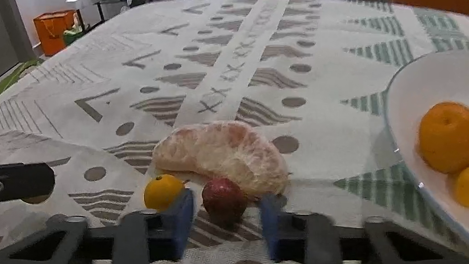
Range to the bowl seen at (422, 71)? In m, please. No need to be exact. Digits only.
0.21
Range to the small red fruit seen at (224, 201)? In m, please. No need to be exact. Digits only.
0.17
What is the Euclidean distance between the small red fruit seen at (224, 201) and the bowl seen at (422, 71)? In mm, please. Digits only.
166
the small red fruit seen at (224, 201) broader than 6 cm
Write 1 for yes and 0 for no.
0
